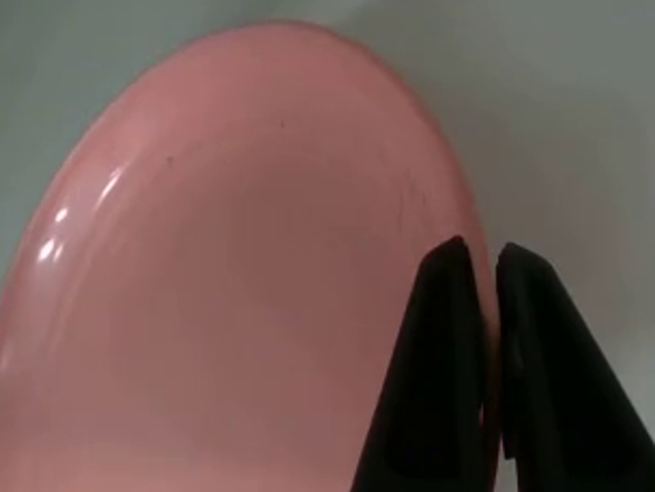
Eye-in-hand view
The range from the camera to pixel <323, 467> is 15.4 centimeters.
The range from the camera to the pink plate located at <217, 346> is 17.7 centimeters.
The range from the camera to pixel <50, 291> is 20.3 centimeters.
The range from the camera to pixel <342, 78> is 15.4 centimeters.
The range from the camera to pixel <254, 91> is 16.9 centimeters.
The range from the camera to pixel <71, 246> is 20.3 centimeters.
